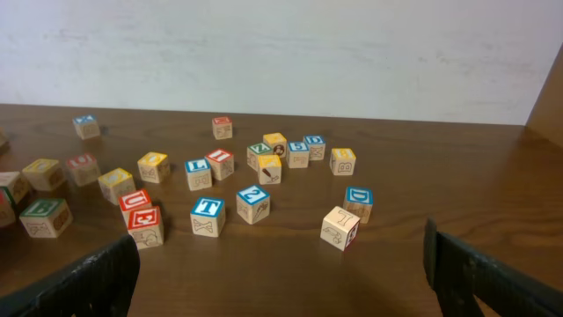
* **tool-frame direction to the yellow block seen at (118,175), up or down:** down
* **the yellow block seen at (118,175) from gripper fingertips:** 32.9 cm
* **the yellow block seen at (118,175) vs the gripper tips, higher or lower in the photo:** higher
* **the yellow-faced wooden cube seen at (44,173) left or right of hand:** left
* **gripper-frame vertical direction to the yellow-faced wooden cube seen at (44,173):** down
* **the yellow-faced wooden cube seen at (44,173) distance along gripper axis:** 24.3 cm
